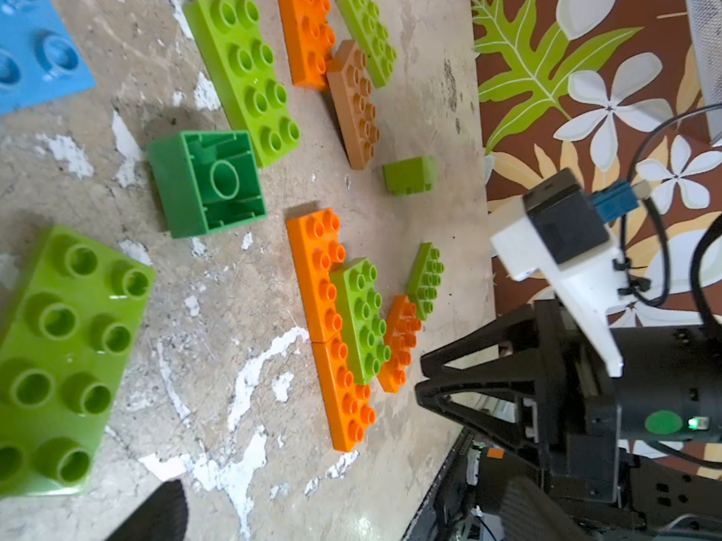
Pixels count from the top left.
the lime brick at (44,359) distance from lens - 10 cm
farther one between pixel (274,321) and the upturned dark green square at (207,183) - pixel (274,321)
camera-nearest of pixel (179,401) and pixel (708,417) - pixel (179,401)
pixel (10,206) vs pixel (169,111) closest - pixel (10,206)
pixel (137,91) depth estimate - 14 cm
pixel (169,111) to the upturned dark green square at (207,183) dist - 4 cm
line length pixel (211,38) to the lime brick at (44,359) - 12 cm
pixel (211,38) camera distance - 16 cm
